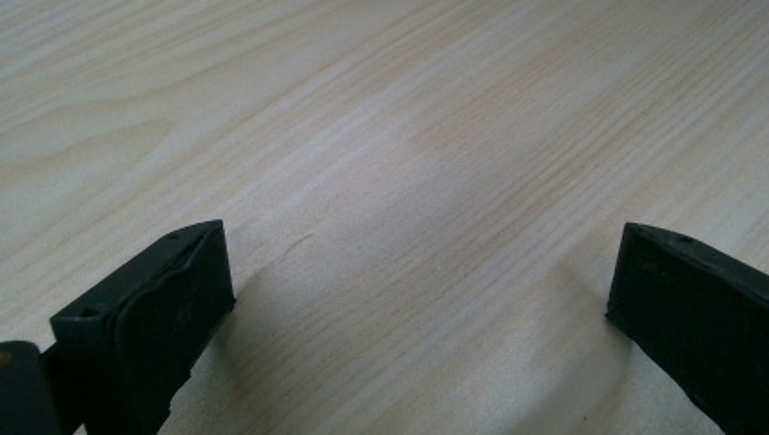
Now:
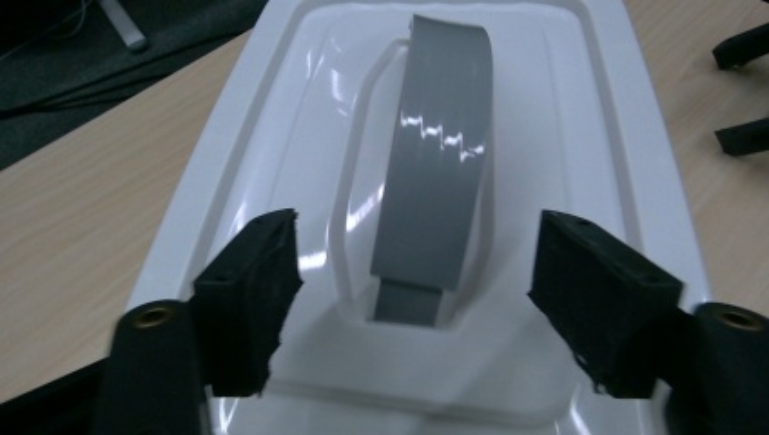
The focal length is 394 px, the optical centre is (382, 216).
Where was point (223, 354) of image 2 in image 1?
on the gripper
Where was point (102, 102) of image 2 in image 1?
out of view
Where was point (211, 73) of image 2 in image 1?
out of view
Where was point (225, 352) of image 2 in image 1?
on the gripper
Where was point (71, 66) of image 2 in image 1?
out of view
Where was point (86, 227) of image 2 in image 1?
out of view
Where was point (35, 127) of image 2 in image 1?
out of view
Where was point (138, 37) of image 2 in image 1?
out of view
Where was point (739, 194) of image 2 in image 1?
out of view
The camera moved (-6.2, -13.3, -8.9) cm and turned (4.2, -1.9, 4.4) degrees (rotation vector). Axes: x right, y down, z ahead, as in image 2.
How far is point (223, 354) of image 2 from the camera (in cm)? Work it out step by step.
In image 1: it moves with the camera, so can't triangulate
Depth by eye ≈ 7.0 cm
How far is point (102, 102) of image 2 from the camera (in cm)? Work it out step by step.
In image 1: out of view, so can't triangulate
Depth by eye ≈ 128.4 cm
